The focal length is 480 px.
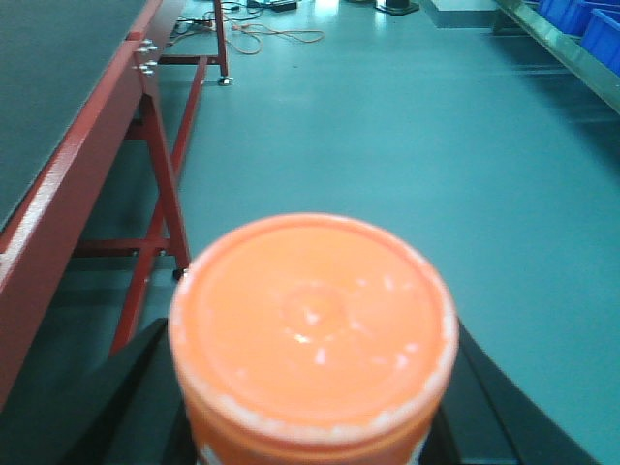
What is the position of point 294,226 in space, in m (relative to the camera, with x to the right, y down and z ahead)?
(-0.001, 0.003, 0.103)

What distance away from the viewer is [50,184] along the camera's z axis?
59.0 cm

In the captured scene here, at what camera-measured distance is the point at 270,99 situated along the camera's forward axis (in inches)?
92.24

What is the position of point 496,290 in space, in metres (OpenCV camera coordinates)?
(0.614, 0.245, 1.499)

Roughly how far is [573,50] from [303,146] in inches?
47.00

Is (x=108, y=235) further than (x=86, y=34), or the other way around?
(x=108, y=235)

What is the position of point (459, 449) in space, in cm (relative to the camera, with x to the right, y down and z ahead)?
(2.5, 3.7, 7.5)

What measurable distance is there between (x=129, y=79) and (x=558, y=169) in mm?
1716

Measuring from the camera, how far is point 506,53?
2.733 meters

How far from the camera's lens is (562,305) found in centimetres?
145.8

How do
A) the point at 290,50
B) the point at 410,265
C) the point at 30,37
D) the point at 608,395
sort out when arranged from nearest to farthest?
the point at 410,265 < the point at 30,37 < the point at 608,395 < the point at 290,50

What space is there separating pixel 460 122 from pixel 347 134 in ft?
1.752

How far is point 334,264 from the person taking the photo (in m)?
0.096

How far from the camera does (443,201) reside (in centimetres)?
180.3

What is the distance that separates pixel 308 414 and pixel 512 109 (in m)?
2.488

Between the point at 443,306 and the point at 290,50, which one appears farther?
the point at 290,50

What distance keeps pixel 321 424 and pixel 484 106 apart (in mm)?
2473

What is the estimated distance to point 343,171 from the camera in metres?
1.921

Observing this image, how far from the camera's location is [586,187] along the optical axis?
1.870m

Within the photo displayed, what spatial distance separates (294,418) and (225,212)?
1686mm

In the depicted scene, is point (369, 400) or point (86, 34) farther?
point (86, 34)

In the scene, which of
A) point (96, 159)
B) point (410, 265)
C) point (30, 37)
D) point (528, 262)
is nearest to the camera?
point (410, 265)

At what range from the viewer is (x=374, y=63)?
8.650 ft
